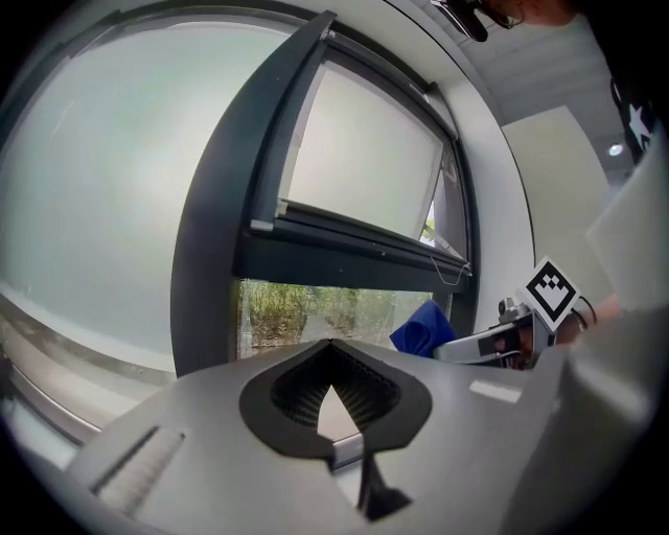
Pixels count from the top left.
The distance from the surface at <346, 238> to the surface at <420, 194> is 28.1 inches.
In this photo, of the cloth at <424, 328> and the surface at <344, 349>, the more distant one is the cloth at <424, 328>.
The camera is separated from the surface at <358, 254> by 12.1 inches.
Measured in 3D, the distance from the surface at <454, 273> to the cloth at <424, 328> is 18.6 inches.
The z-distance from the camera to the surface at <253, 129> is 6.9 inches.
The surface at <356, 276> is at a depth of 12.1 inches.
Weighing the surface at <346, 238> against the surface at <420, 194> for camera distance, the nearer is the surface at <346, 238>.
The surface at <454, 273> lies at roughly 19.4 inches from the camera.
